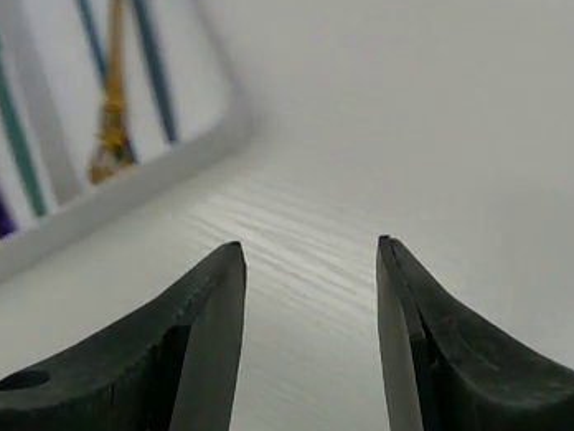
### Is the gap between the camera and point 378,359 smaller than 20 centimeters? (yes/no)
No.

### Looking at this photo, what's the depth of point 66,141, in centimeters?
36.3

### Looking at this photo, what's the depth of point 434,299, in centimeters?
10.5

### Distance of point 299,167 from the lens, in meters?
0.326

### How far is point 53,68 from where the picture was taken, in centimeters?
37.8

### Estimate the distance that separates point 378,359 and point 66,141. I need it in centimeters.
20.4

